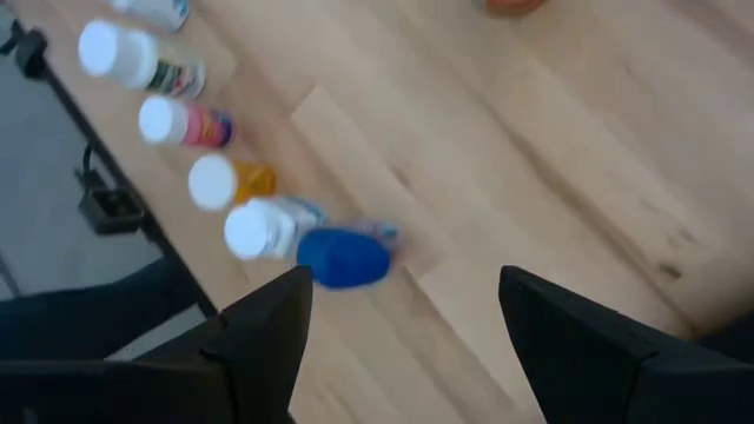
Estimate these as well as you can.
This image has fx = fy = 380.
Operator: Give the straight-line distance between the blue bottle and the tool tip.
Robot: Looks like 14.8 centimetres.
